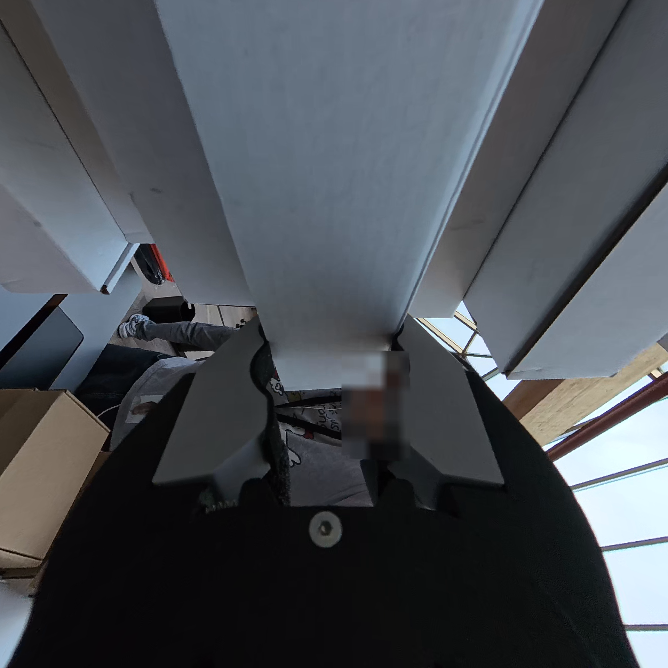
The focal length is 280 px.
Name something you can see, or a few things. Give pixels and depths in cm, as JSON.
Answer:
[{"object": "long white cardboard box", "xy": [325, 162], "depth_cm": 5.6}]

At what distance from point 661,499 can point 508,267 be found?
19.692ft

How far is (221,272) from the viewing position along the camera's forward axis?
150mm

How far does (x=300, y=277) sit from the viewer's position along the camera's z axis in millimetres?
83

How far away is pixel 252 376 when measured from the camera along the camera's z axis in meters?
0.090

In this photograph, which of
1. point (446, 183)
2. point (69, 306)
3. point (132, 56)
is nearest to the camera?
point (446, 183)

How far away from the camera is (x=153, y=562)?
4.6cm

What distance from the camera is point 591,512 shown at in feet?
14.122

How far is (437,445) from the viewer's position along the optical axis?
68 millimetres

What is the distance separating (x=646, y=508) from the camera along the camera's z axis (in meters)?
3.817

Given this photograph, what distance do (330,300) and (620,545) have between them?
20.658ft

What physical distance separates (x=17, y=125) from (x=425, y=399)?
20.6cm

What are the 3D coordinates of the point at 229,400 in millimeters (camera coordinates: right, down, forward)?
(-30, 19, 81)

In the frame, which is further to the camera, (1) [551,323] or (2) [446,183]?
(1) [551,323]

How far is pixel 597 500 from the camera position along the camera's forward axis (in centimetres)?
427.3

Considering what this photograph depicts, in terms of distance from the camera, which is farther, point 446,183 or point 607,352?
point 607,352

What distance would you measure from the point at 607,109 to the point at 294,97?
3.91 inches

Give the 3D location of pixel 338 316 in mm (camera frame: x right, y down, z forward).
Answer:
(1, -6, 98)
